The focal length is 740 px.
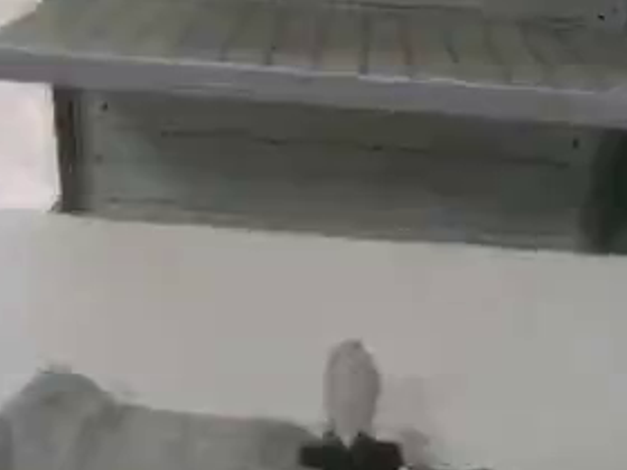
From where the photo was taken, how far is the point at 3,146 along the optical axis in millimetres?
1125

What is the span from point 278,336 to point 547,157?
1.051m

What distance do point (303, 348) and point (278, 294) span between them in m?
0.041

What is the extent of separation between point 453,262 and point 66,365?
0.597 ft

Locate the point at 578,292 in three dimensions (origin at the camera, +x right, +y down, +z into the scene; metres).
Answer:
(0.121, 0.026, 0.335)

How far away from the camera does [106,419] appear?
24.1cm

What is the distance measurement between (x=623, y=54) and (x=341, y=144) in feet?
1.510

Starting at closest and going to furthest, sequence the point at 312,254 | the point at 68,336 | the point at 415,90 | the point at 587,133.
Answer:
the point at 68,336 → the point at 312,254 → the point at 415,90 → the point at 587,133

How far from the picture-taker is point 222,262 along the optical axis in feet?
1.121

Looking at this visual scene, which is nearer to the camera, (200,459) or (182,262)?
(200,459)

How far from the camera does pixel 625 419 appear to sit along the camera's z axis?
10.03 inches

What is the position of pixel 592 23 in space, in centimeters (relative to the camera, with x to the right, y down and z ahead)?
(43.5, -32.7, 117.2)

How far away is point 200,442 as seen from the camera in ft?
0.755

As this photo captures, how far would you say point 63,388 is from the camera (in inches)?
9.72

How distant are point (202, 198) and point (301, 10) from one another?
38.0cm

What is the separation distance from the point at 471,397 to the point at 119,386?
4.92 inches

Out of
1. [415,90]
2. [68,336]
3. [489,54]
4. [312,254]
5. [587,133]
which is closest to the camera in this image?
[68,336]

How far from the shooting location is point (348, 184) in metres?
1.301

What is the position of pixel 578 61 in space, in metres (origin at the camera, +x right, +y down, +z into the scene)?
(0.344, -0.223, 0.972)

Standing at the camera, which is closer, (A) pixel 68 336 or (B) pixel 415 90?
(A) pixel 68 336

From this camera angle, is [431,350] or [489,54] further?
[489,54]

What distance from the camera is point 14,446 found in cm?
22.6

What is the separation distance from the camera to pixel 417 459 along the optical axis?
232 millimetres
